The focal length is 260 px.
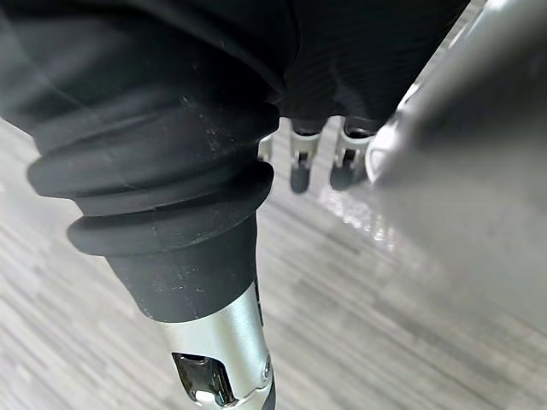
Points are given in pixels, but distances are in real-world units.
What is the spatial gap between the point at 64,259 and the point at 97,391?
481 millimetres

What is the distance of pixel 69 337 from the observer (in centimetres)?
89.3

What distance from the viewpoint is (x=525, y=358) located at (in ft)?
1.673

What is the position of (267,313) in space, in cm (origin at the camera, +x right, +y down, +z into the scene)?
(0.6, 24.6, 65.7)

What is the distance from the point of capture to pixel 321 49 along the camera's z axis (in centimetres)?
6.2

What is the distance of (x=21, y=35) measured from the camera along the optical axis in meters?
0.034

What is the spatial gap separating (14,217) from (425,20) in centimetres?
119.1

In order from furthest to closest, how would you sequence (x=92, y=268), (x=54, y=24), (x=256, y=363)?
(x=92, y=268) → (x=256, y=363) → (x=54, y=24)

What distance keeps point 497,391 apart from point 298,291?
458 mm

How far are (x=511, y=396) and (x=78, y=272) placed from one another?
45.88 inches

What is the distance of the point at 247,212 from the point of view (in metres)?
0.068

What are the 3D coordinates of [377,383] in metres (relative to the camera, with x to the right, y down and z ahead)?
(0.261, 0.392, 0.606)

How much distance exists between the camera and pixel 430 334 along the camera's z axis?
55.4cm

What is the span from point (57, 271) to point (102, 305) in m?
0.200

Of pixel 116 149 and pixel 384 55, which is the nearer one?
pixel 116 149

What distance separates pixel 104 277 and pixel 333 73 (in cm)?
91.6

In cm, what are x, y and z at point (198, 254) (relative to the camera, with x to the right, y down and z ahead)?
(-1.7, 1.0, 6.5)

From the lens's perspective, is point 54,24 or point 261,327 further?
point 261,327

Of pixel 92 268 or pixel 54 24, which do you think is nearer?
pixel 54 24

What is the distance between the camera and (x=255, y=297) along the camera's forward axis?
0.269 feet

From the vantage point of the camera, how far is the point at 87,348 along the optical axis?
2.873ft

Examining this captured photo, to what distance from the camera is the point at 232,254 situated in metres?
0.071

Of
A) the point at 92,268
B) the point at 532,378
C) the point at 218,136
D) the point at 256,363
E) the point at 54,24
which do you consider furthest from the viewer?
the point at 92,268
